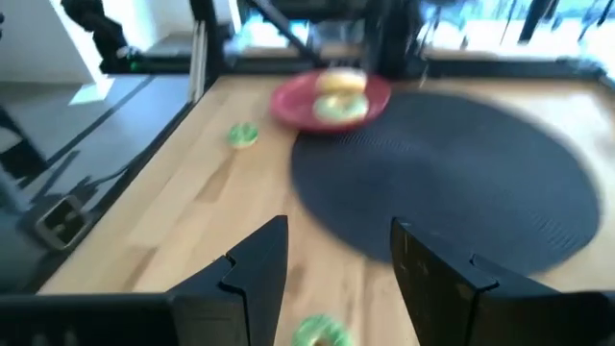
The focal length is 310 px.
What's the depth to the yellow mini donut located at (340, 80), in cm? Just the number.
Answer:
49.5
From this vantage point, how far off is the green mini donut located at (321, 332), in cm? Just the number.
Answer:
25.9
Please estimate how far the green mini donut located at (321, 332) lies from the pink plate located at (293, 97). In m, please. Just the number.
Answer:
0.392
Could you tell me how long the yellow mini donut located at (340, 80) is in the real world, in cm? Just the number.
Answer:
8.1
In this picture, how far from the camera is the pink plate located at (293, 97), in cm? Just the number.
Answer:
54.5
